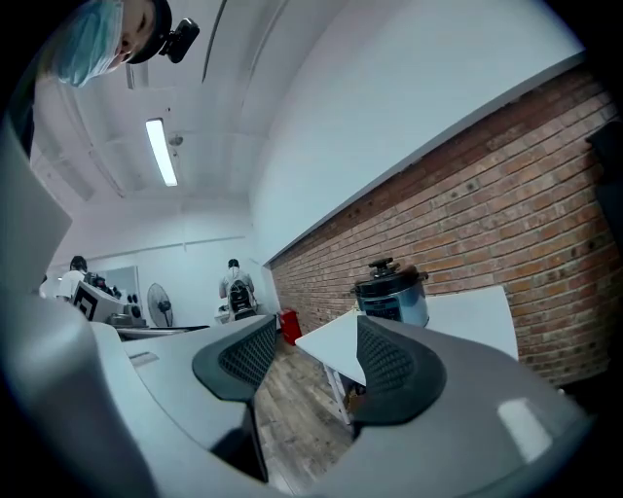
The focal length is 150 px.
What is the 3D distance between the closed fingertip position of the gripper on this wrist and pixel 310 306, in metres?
1.77

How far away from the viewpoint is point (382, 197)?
2.669ft

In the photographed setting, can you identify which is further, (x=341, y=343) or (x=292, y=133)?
(x=292, y=133)

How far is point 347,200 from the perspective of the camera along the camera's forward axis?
2.903 feet

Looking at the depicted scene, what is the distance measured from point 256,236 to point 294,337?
2.01 m

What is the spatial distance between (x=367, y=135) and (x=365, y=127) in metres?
0.05

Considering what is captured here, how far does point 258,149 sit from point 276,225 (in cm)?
143.2

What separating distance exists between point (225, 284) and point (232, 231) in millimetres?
1349

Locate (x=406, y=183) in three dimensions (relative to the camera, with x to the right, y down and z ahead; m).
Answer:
(0.499, -0.340, 0.675)

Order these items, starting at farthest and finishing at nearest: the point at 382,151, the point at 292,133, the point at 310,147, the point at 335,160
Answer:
the point at 292,133
the point at 310,147
the point at 335,160
the point at 382,151

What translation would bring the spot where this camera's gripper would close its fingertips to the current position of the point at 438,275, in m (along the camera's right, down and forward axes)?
(0.633, 0.092, 0.491)

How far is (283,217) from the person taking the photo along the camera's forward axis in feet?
5.40

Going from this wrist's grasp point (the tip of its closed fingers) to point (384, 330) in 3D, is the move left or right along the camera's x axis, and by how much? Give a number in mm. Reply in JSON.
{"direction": "right", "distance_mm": 45}

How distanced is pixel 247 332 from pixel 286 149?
174.6 cm

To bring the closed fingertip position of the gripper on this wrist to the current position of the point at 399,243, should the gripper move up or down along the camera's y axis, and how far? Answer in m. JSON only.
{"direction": "up", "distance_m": 0.070}

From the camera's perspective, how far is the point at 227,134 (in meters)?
1.63

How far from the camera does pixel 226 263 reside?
2603mm

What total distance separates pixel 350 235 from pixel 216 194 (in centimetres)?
323.2

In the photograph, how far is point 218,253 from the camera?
2.58 m

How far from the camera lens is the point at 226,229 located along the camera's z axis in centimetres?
278.2

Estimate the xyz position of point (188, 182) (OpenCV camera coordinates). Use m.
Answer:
(-2.386, -1.233, 2.182)

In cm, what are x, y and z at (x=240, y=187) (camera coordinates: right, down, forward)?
(-159.7, -131.9, 293.6)

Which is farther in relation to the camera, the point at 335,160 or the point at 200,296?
the point at 200,296

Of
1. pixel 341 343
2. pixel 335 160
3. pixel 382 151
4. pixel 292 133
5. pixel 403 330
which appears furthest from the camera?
pixel 292 133

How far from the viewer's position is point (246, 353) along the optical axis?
0.06 m

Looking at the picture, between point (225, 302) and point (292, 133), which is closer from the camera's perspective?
point (292, 133)

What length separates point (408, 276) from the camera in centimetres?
41.9
